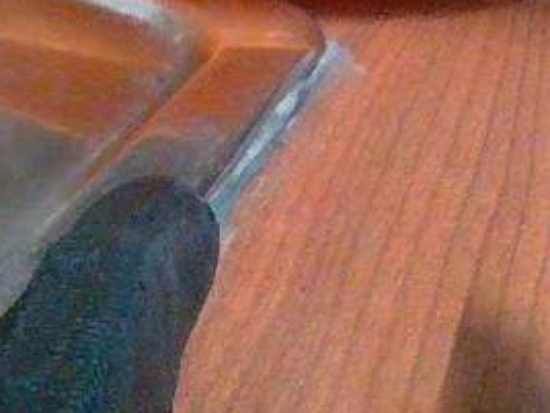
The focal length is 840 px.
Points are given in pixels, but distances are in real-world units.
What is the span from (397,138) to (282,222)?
35 millimetres

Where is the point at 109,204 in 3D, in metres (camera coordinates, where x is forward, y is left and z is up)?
(0.095, 0.019, 0.000)

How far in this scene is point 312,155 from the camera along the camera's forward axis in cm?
15.6

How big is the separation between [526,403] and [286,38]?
0.10 meters

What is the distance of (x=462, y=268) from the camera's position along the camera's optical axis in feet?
0.45

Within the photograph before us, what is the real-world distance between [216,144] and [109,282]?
0.246ft

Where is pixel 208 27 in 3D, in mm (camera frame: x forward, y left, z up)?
(179, 15, 39)

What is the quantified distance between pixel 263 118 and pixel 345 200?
2.3 cm

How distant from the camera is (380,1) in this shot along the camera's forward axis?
204mm

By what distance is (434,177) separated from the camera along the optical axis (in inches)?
6.08

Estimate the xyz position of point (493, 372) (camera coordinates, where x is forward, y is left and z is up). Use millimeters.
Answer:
(121, -32, -25)

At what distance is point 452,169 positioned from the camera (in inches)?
6.16

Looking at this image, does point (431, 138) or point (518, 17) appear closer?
point (431, 138)

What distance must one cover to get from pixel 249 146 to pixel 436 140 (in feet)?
0.13

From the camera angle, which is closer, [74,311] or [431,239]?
[74,311]

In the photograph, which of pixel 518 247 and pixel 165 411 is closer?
pixel 165 411

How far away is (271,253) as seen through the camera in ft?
0.45

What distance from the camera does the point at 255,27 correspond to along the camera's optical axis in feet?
0.59

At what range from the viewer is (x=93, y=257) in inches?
3.15

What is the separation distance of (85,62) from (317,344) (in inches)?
3.15

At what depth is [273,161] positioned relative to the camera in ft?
0.50

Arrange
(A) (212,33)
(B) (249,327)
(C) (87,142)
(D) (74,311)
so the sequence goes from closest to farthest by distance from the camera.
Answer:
(D) (74,311)
(B) (249,327)
(C) (87,142)
(A) (212,33)

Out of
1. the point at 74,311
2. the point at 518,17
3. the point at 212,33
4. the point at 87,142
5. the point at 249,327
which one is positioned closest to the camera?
the point at 74,311
